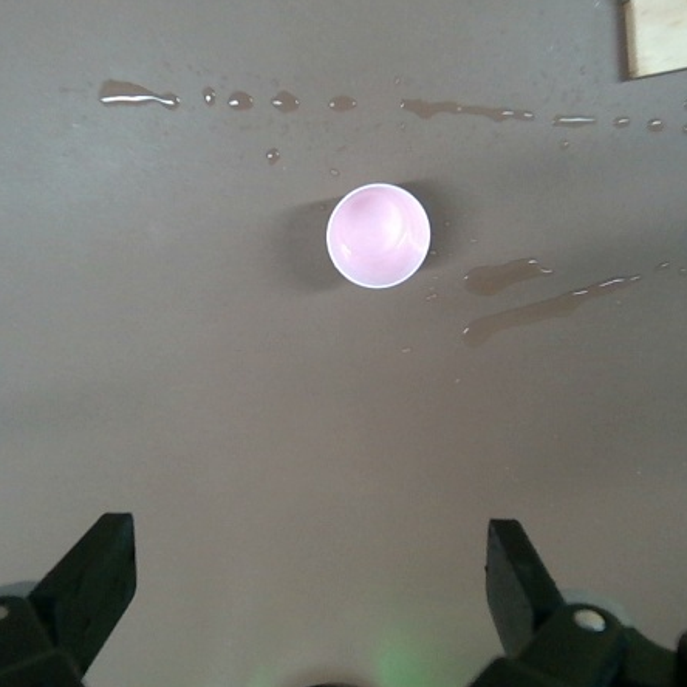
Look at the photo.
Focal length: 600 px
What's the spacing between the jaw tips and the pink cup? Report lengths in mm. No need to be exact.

362

